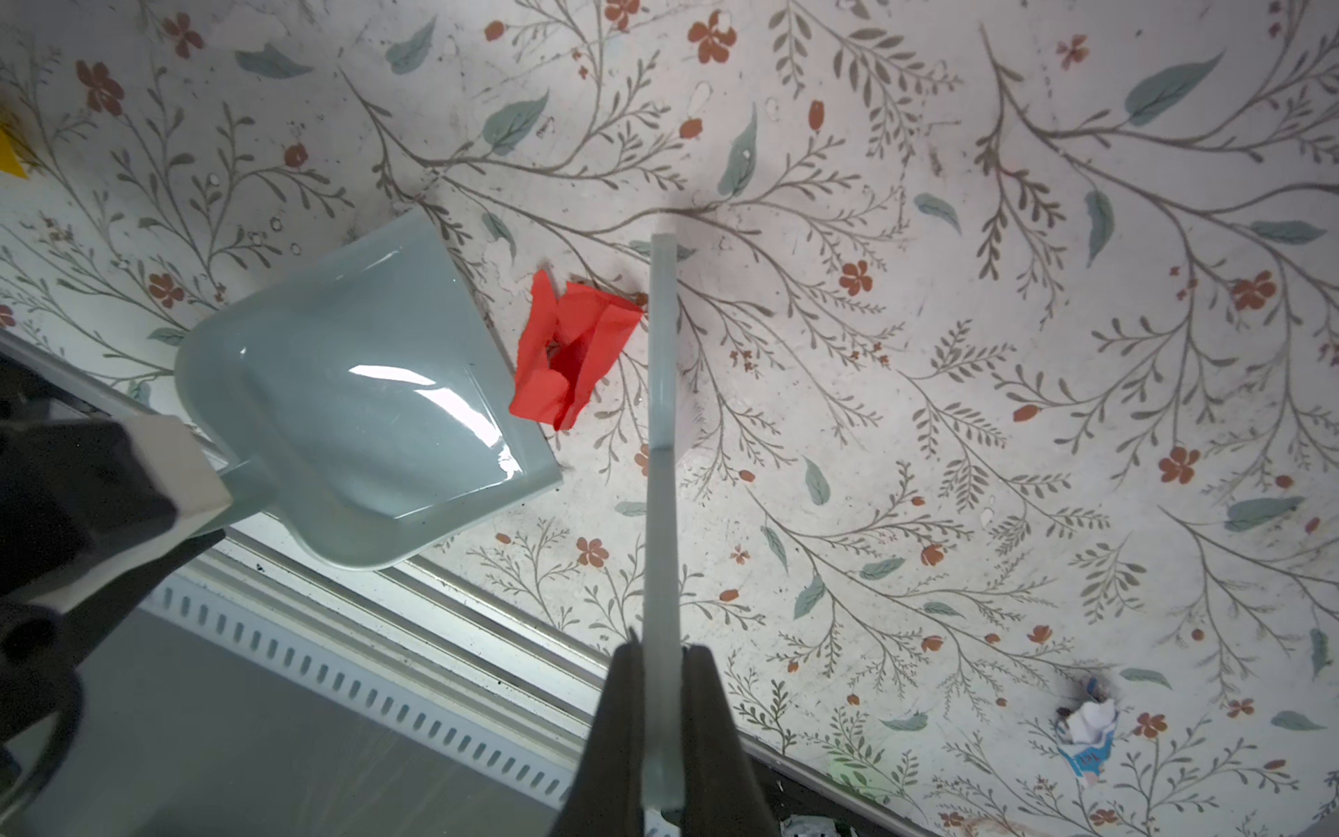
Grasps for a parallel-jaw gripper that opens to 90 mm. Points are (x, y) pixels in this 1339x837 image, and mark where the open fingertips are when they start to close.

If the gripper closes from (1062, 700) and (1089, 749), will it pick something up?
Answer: No

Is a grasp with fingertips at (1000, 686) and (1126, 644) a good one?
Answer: No

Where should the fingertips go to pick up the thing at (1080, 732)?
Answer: [[1036, 731], [1125, 709]]

